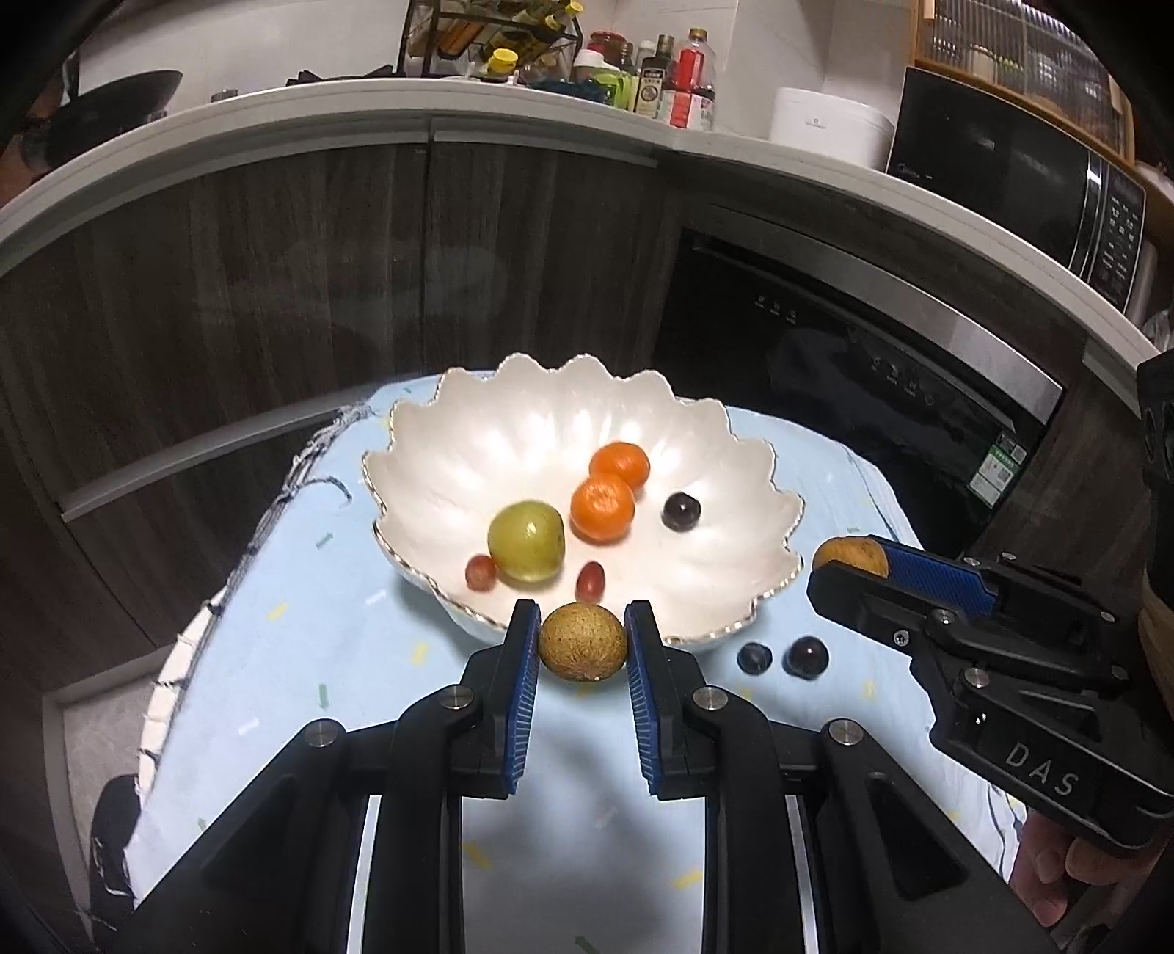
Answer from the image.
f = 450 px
<question>If a point cloud filter discards everything beyond a cutoff distance, which of the green fruit at 527,541 or the brown fruit at 580,637 could survive while the other is cut?</question>
<answer>the brown fruit</answer>
<question>If the only one of the brown fruit at 580,637 and the green fruit at 527,541 left unmoved is the one nearest the lens, is the green fruit at 527,541 left unmoved?</question>
<answer>no</answer>
